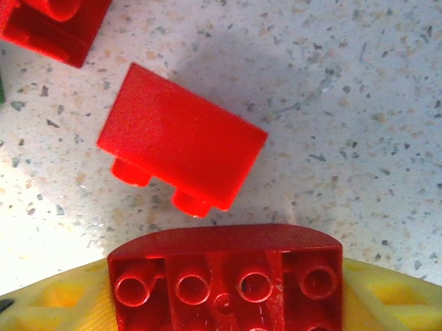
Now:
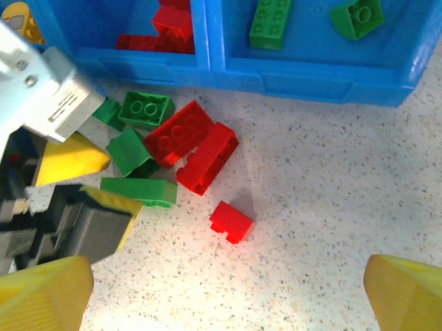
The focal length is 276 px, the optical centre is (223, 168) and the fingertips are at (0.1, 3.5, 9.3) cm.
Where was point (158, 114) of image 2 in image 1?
out of view
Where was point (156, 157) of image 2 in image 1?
out of view
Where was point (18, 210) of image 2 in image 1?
out of view
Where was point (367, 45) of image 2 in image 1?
out of view
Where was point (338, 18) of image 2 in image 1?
out of view
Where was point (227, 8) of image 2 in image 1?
out of view
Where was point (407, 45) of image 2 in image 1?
out of view
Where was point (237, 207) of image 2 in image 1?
[194, 88]
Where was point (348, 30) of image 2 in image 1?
out of view
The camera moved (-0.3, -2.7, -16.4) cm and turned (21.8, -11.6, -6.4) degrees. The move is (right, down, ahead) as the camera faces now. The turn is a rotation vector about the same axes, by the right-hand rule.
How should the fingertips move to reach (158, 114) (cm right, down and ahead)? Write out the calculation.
Match in image 1: out of view, so can't triangulate
Depth ≈ 27.3 cm
Right of the camera = (x - centre x) × depth / focal length = (158 - 223) × 27.3 / 276 = -6.4 cm
Down from the camera = (y - centre y) × depth / focal length = (114 - 168) × 27.3 / 276 = -5.3 cm
Offset = (right, down, depth) - fingertips = (-6.4, -5.3, 27.3) - (0.1, 3.5, 9.3) = (-6.5, -8.8, 18.0) cm
Between the fingers? no
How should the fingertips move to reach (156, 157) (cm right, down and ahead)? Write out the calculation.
Match in image 1: out of view, so can't triangulate
Depth ≈ 25.6 cm
Right of the camera = (x - centre x) × depth / focal length = (156 - 223) × 25.6 / 276 = -6.2 cm
Down from the camera = (y - centre y) × depth / focal length = (157 - 168) × 25.6 / 276 = -1.0 cm
Offset = (right, down, depth) - fingertips = (-6.2, -1.0, 25.6) - (0.1, 3.5, 9.3) = (-6.3, -4.5, 16.3) cm
Between the fingers? no
